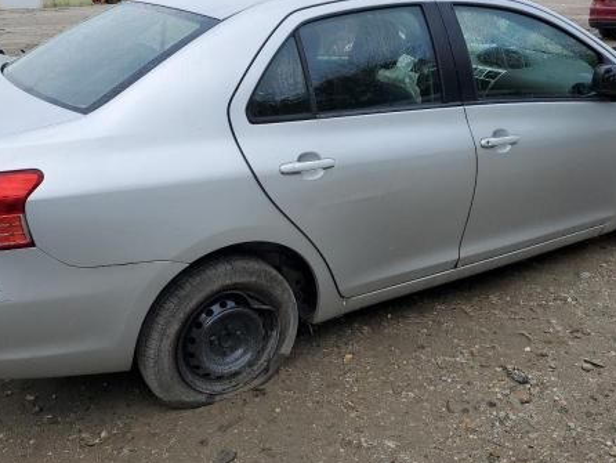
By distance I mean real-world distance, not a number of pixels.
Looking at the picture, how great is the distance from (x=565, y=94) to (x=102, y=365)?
2618mm

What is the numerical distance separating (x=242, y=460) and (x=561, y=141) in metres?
2.19

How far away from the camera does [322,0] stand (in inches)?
115

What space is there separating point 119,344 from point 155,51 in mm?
1115

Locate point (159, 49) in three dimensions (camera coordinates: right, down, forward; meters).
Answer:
(-0.57, -0.71, 2.70)

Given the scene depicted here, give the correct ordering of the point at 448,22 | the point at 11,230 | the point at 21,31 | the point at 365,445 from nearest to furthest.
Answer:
the point at 11,230 < the point at 365,445 < the point at 448,22 < the point at 21,31

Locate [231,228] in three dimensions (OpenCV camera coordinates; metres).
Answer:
(-0.28, -0.01, 2.57)

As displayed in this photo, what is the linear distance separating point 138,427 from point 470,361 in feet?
4.82

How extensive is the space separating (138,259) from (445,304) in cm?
184

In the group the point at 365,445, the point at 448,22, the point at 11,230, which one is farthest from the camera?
the point at 448,22

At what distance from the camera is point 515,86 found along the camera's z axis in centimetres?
346

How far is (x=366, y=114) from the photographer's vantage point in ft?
9.63

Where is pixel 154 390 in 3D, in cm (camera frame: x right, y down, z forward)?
(-60, 61, 273)

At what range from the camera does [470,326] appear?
11.4 feet

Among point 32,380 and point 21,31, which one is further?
point 21,31

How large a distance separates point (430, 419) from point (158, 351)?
110cm

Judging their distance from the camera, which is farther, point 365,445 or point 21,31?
point 21,31

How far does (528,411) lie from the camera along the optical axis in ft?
9.39

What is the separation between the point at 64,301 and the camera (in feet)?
7.73

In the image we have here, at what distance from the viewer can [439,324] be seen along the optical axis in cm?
350

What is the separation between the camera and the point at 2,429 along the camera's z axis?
9.06 feet

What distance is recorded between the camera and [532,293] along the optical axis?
3797mm
